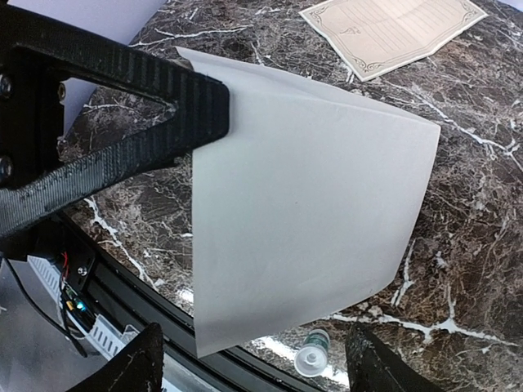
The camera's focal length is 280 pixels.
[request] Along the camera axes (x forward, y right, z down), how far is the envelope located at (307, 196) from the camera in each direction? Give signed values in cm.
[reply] (9.8, 1.9, 0.0)
